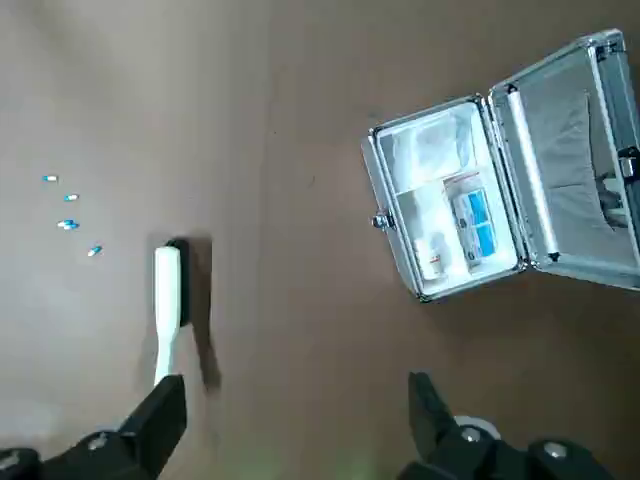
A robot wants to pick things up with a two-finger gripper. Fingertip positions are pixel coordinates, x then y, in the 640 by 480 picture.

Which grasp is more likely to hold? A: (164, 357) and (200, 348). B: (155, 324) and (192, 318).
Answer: B

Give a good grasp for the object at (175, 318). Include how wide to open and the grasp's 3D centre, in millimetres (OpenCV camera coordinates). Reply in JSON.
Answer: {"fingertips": [[149, 302], [196, 310]], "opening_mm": 78, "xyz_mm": [-243, 106, 632]}

